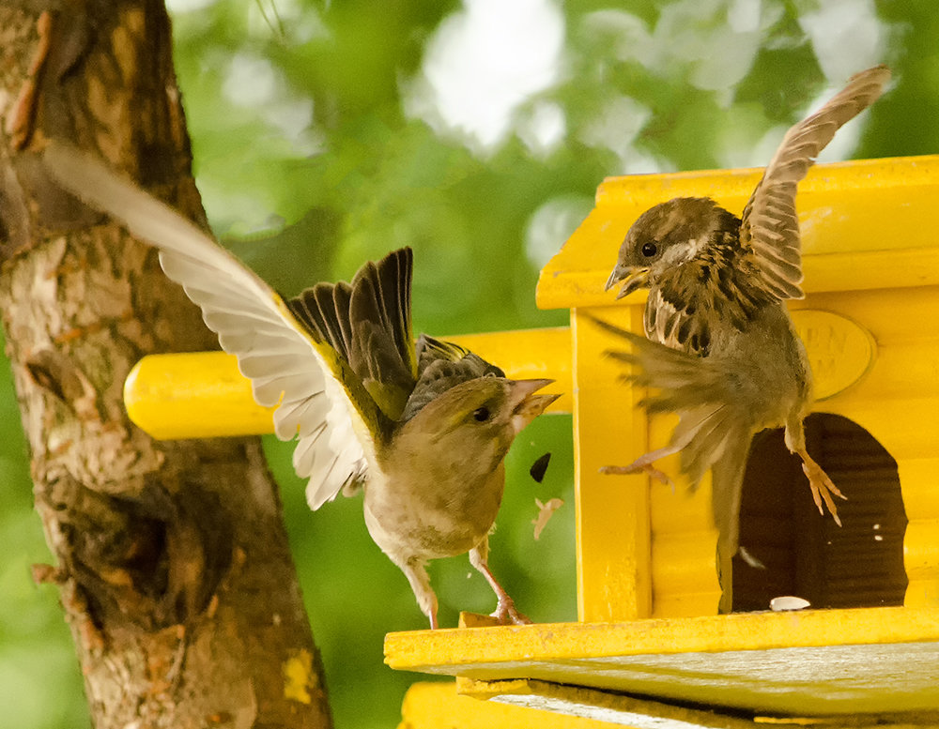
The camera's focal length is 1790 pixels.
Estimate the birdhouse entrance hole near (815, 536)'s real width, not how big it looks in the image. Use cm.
5.2cm
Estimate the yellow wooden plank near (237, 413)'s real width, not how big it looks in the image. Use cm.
2.4cm
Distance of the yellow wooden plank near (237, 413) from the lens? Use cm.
52.1cm
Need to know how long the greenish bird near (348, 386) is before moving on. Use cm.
17.9cm
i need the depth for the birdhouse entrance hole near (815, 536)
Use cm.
51.2cm
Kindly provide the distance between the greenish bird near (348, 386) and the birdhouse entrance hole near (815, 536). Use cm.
14.7cm
